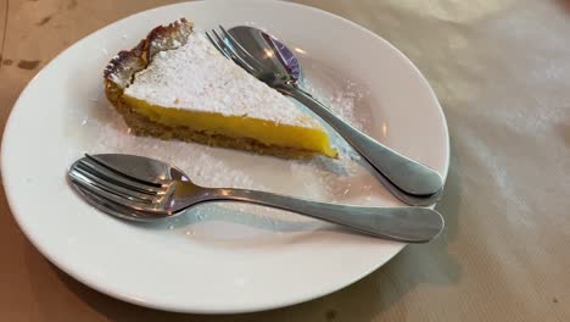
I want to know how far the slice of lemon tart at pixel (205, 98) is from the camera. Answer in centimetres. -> 42 centimetres.
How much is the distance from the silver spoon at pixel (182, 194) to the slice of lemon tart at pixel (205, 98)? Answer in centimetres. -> 7 centimetres.
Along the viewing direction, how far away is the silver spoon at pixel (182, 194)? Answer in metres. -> 0.36 metres.
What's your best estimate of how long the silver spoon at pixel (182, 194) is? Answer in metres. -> 0.16 metres.
